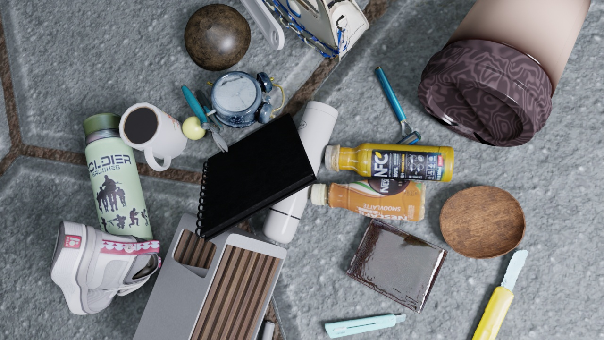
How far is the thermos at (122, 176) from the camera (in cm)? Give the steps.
Edge pixels: (101, 113), (128, 235)
Real size parallel to the image plane ≈ 21.2 cm
Apparent size = √((128 − 101)² + (235 − 113)²) = 125 px
Focal length ≈ 430 px
Depth = focal length × real size ÷ apparent size = 430 × 21.2 ÷ 125 = 72.9 cm
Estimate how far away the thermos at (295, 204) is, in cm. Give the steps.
Edge pixels: (324, 103), (275, 241)
Real size parallel to the image plane ≈ 23.1 cm
Apparent size = √((324 − 275)² + (241 − 103)²) = 146 px
Depth = focal length × real size ÷ apparent size = 430 × 23.1 ÷ 146 = 68.0 cm
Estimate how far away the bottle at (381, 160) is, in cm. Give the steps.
Edge pixels: (324, 158), (454, 164)
Real size parallel to the image plane ≈ 19.6 cm
Apparent size = √((454 − 324)² + (164 − 158)²) = 130 px
Depth = focal length × real size ÷ apparent size = 430 × 19.6 ÷ 130 = 64.8 cm
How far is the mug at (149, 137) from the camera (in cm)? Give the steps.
Edge pixels: (127, 108), (177, 156)
Real size parallel to the image plane ≈ 11.5 cm
Apparent size = √((177 − 127)² + (156 − 108)²) = 69 px
Depth = focal length × real size ÷ apparent size = 430 × 11.5 ÷ 69 = 71.7 cm
